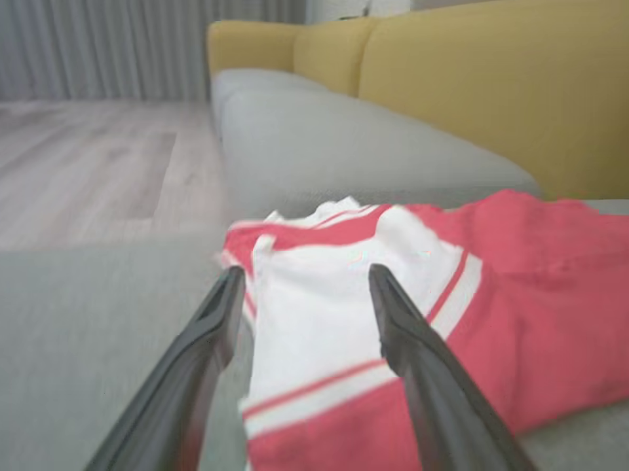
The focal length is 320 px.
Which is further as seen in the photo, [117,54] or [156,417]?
[117,54]

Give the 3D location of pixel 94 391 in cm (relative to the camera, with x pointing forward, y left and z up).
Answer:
(13.5, 9.8, -7.0)

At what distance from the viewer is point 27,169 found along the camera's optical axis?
51.74 inches

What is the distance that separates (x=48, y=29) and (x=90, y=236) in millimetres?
2790

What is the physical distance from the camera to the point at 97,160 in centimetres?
146.4

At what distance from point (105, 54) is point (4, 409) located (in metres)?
3.500

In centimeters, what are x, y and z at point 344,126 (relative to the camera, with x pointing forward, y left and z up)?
(71.5, -6.6, 24.0)

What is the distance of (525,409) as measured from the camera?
129 millimetres

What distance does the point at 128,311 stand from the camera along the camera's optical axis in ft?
0.595

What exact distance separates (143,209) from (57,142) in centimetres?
106.0

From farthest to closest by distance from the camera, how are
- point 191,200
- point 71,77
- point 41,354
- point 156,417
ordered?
point 71,77 → point 191,200 → point 41,354 → point 156,417

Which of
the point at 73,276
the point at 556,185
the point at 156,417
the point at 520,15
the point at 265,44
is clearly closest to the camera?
the point at 156,417

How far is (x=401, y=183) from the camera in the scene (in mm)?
519

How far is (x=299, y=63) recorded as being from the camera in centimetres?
221.8

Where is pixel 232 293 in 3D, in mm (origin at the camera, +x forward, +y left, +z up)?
(89, 23, -16)

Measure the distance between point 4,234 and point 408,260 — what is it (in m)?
1.191

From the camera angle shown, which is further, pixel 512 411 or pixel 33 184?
pixel 33 184

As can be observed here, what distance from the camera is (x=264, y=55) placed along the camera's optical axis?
2319mm

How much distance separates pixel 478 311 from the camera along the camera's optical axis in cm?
16.1

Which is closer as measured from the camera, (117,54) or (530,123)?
(530,123)

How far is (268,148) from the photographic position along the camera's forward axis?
1.990 ft

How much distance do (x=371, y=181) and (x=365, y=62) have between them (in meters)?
1.094

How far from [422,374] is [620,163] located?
2.422 feet
